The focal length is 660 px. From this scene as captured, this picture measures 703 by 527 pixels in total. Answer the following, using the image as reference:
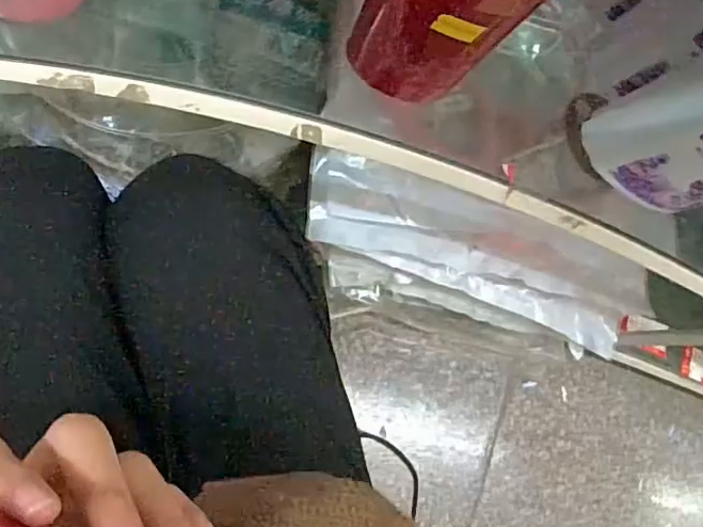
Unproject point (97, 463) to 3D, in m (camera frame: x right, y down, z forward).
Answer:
(-0.064, 0.052, 0.154)

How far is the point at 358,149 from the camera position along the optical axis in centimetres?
37.2

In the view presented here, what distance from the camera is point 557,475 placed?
34.21 inches

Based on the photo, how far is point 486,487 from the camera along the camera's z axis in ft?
2.755

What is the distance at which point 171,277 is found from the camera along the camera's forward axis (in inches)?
16.02

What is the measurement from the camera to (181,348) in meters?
0.405

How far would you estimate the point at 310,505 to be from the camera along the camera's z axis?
247mm

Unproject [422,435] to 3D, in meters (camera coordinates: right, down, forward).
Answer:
(0.098, 0.211, 0.822)

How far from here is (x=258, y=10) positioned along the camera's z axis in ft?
2.002

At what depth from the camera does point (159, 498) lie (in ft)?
0.553

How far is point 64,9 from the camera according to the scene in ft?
1.047

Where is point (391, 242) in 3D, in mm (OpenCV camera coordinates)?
(35, -18, 564)
